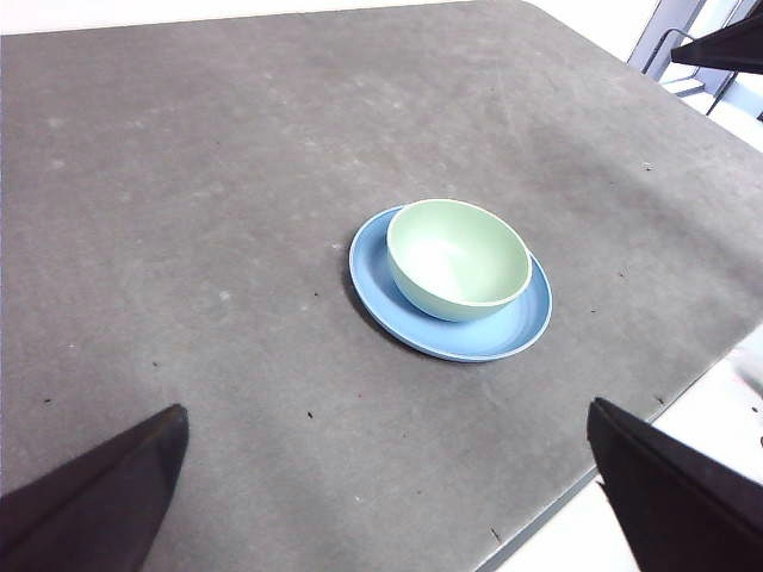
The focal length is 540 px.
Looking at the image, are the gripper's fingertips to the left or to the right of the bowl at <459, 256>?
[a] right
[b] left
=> [b]
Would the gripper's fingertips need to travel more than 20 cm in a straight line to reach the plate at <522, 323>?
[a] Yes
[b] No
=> [a]
